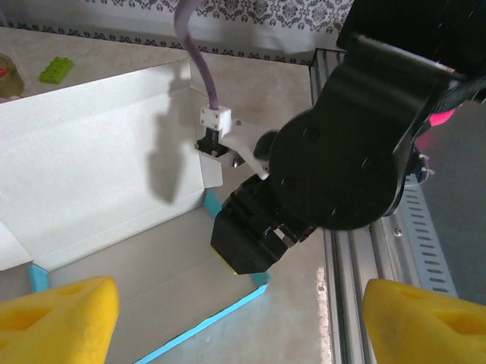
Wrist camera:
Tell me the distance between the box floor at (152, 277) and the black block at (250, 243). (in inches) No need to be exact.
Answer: Straight line: 6 in.
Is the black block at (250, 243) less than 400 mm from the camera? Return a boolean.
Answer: True
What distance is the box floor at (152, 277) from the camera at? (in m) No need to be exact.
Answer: About 0.32 m.
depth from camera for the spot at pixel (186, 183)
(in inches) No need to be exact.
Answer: About 13 in from the camera.
